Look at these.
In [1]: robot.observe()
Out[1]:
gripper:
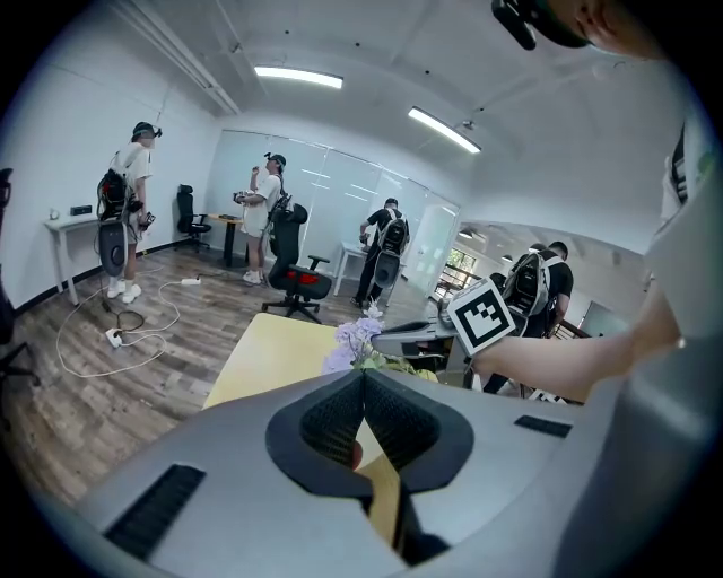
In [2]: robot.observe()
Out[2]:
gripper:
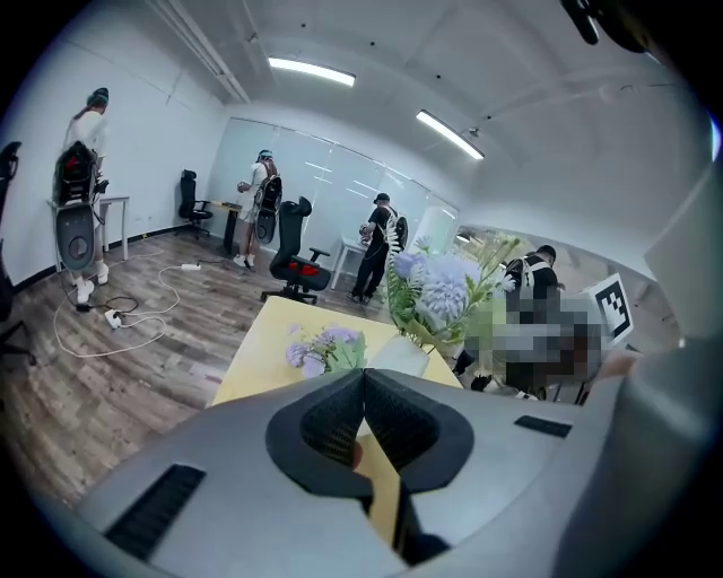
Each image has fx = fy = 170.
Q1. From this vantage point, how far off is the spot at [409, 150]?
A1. Approx. 320 centimetres

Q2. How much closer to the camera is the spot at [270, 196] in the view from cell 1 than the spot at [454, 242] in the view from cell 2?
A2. 240 centimetres

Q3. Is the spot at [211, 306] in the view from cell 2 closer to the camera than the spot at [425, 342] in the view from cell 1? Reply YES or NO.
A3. NO

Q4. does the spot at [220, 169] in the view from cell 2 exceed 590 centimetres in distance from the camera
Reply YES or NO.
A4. NO

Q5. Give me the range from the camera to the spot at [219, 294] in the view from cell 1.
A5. Approx. 180 centimetres

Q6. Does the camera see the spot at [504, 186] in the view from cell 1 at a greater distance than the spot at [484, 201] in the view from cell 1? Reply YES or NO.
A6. NO

